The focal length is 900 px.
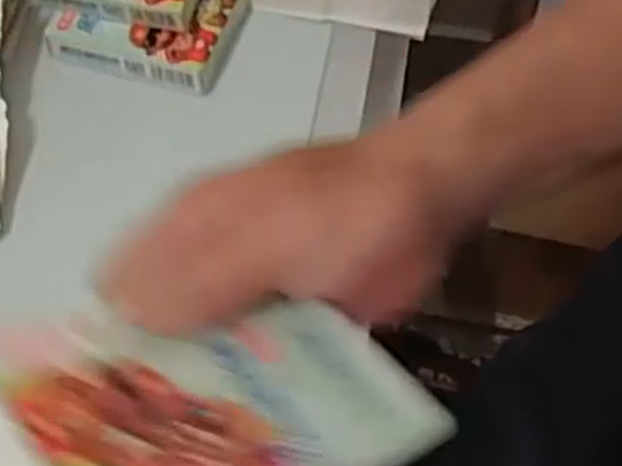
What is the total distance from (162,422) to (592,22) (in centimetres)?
22.4

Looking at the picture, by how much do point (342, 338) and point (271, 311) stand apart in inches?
0.97

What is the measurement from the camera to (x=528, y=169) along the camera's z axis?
34.2 cm

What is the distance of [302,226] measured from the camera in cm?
28.0

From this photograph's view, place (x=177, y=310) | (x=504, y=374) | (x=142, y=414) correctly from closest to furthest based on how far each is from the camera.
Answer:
(x=142, y=414)
(x=177, y=310)
(x=504, y=374)

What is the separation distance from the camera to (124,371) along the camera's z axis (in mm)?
245

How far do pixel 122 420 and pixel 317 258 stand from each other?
3.18 inches

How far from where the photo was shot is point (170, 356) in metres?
0.26

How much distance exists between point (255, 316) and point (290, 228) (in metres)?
0.03

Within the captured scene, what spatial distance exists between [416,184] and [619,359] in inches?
7.68

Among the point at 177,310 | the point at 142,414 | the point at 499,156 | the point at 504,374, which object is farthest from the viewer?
the point at 504,374

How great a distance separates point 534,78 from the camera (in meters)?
0.34

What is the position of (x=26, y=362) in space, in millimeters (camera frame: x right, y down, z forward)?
(-75, 34, 235)

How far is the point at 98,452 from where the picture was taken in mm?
223

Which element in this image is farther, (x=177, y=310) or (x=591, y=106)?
(x=591, y=106)

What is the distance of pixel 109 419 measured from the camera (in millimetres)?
232

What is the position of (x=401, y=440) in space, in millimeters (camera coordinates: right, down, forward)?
(26, 60, 266)

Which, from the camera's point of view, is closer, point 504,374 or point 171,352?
point 171,352

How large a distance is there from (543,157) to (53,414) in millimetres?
206

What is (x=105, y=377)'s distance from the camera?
241mm

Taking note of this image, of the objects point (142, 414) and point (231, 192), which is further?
point (231, 192)

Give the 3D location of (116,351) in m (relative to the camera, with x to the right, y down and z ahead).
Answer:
(-0.054, 0.033, 0.250)

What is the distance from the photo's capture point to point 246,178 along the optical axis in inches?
11.48
